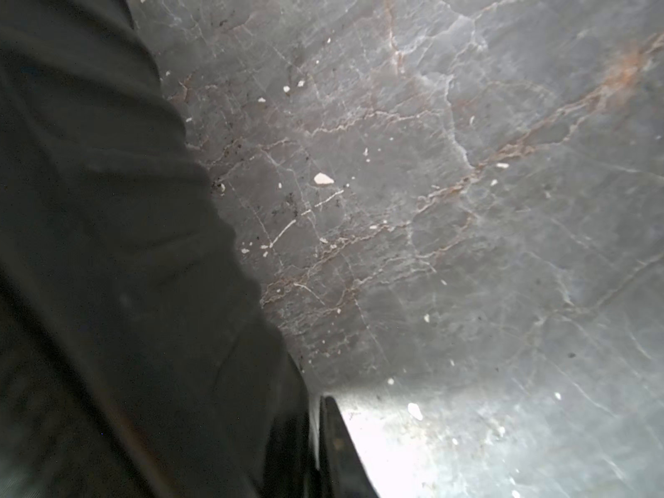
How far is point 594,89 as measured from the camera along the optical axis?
0.391 ft

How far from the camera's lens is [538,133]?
12.1cm

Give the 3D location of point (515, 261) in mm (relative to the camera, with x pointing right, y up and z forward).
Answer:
(74, -5, 121)

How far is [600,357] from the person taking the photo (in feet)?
0.384

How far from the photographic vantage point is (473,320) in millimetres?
123

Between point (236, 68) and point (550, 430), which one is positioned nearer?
point (550, 430)

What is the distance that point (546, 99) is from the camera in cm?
12.1

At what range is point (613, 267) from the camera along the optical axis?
4.62 inches

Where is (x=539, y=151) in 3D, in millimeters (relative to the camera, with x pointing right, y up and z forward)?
(83, 37, 121)

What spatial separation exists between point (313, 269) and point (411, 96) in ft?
0.279

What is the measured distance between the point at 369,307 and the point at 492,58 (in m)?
0.111

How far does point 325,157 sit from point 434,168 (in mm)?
49

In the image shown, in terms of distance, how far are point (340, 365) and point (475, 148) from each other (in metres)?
0.106

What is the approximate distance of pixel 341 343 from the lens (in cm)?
12.9

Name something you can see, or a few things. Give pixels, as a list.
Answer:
- dark shell (50, 216)

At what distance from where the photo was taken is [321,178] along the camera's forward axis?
13.2 centimetres
